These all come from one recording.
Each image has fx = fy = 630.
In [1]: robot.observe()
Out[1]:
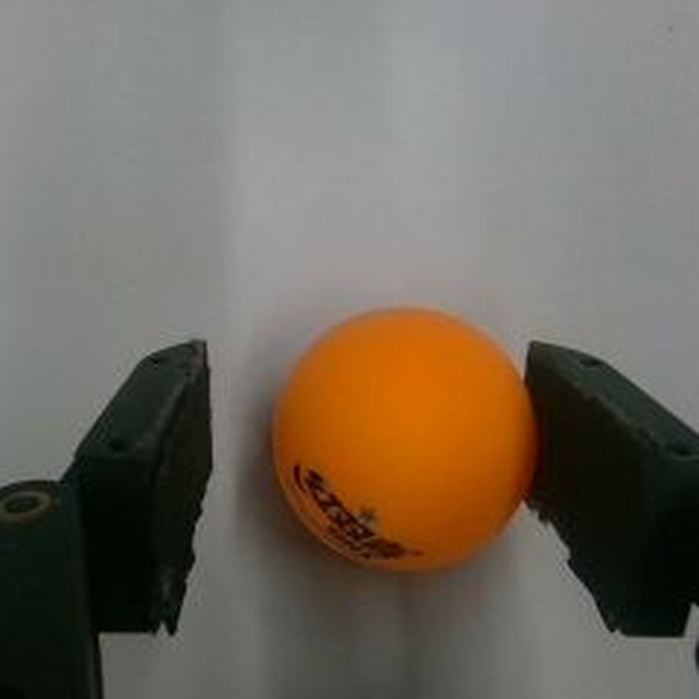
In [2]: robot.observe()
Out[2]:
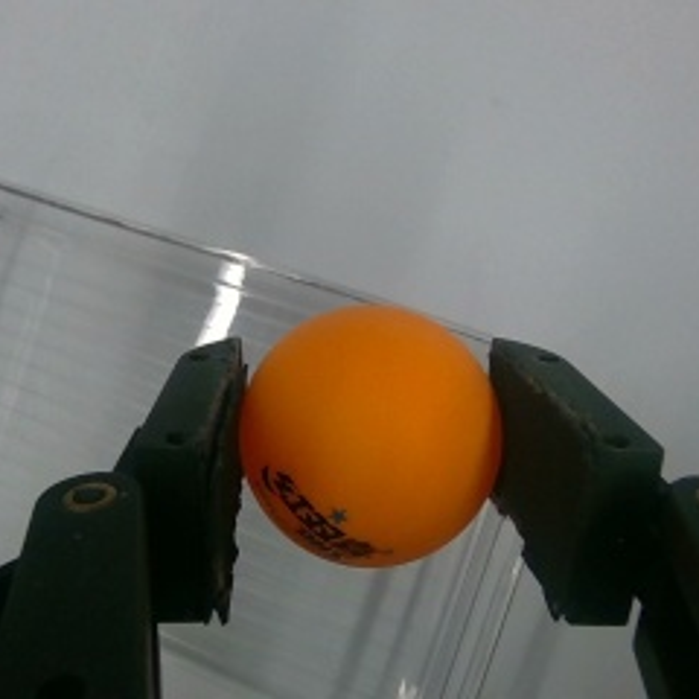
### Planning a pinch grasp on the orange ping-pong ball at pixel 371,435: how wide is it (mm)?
34 millimeters

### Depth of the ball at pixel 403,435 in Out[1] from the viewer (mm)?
84 millimeters

